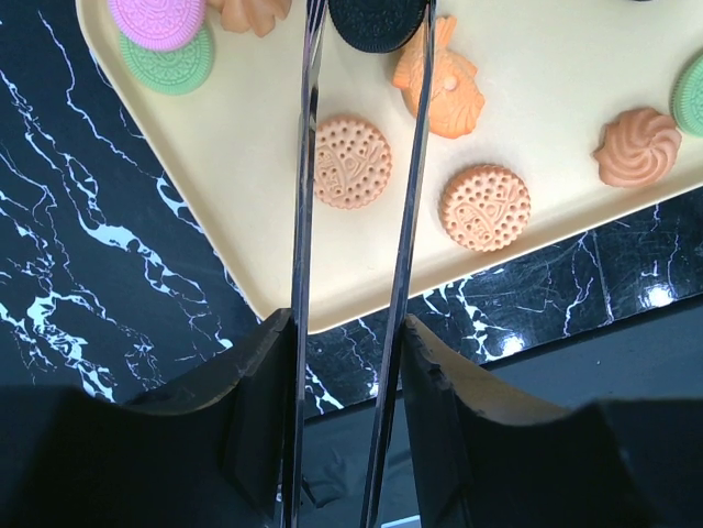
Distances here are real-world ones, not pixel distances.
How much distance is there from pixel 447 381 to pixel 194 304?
0.225 m

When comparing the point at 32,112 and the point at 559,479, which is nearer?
the point at 559,479

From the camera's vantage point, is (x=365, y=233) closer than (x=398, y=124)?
No

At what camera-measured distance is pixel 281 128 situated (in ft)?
0.749

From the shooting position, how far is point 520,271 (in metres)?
0.264

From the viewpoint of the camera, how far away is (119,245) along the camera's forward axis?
261 millimetres

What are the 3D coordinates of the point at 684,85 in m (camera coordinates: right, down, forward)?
(0.165, -0.091, 0.211)

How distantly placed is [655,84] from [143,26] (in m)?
0.251

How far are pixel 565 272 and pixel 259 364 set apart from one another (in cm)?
22.8

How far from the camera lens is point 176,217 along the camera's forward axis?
0.253 m

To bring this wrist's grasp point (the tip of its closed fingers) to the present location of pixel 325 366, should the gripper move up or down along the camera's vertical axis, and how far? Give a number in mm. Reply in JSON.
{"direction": "down", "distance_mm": 49}

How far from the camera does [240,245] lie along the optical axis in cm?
25.7

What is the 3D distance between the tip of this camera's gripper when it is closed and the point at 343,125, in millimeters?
114

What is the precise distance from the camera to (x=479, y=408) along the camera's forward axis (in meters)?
0.070

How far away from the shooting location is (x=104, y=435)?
0.134 ft

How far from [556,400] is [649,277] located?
0.344 ft

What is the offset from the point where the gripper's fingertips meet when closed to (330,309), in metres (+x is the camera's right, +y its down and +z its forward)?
(-0.013, 0.007, 0.124)

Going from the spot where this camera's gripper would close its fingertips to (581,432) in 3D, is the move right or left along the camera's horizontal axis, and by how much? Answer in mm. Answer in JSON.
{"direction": "right", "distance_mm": 24}

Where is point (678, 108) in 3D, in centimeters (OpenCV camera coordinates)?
(16.6, -8.1, 21.6)

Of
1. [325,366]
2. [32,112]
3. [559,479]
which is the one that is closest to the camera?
[559,479]

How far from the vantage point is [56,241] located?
26.0cm

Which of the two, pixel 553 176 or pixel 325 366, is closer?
pixel 553 176

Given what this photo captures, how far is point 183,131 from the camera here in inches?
9.05

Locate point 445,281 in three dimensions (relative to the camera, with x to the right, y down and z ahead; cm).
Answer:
(5.4, 0.8, 25.3)

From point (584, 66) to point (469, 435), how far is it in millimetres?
218

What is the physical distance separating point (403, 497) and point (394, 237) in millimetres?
225

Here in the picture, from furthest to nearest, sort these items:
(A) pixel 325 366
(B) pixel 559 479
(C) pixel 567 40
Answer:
(A) pixel 325 366, (C) pixel 567 40, (B) pixel 559 479
